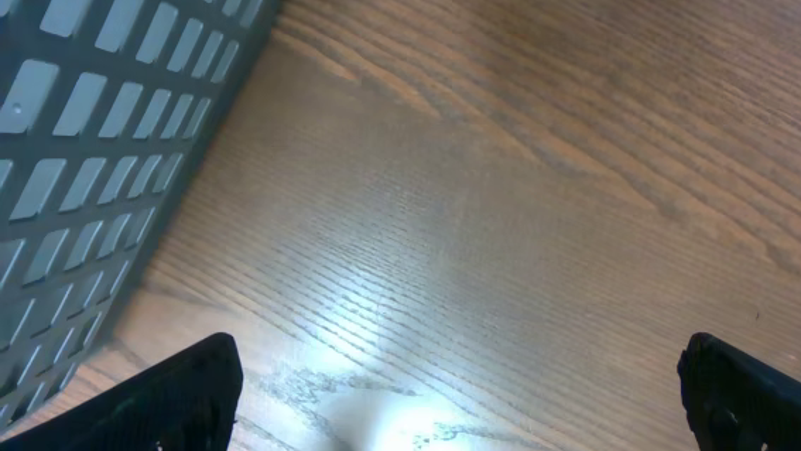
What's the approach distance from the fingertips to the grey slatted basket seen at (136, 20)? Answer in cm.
11.8
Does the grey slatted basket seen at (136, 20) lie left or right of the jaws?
left
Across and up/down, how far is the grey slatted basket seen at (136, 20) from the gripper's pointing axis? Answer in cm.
left by 12.4, then up by 5.7
